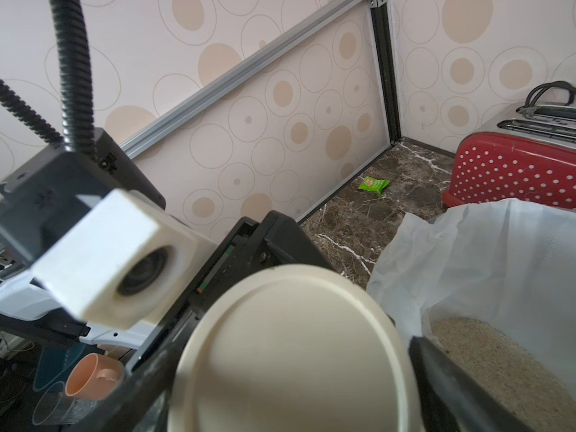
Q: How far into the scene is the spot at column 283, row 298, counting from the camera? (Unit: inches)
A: 3.3 inches or so.
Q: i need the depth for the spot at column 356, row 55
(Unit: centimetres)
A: I'd say 68.0 centimetres.
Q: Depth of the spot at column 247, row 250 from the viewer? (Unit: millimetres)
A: Maybe 140 millimetres.
